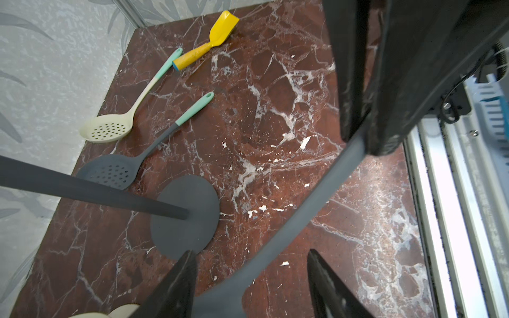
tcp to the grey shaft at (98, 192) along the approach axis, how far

8.7 cm from the fingertips.

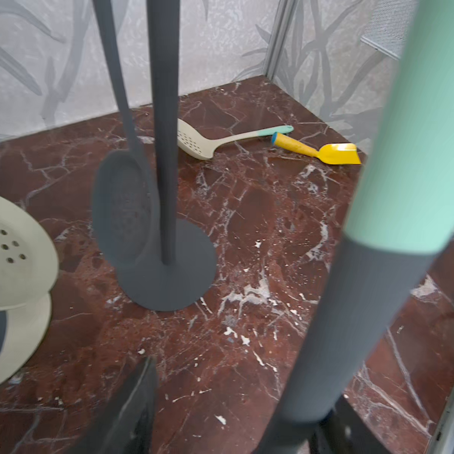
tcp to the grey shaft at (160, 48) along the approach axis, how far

12.4 cm from the fingertips.

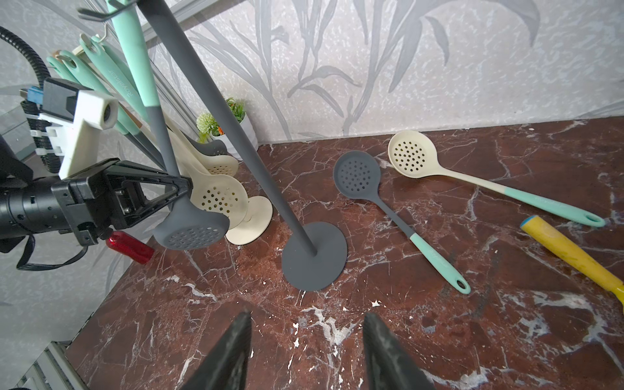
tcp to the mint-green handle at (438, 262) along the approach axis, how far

20.3 cm from the fingertips.

